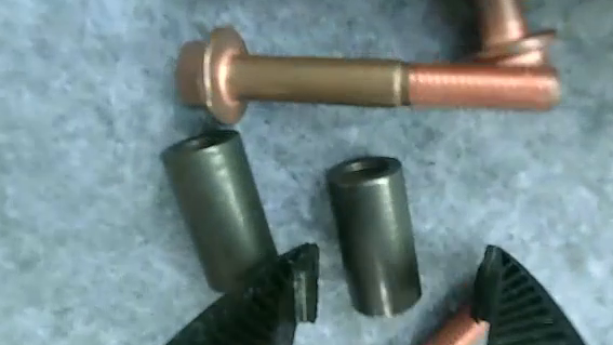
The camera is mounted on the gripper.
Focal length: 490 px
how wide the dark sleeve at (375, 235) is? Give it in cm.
I'd say 1.7 cm.
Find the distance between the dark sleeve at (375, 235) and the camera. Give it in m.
Roughly 0.108 m from the viewpoint.
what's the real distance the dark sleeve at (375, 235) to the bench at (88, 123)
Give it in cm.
7.3 cm or so.
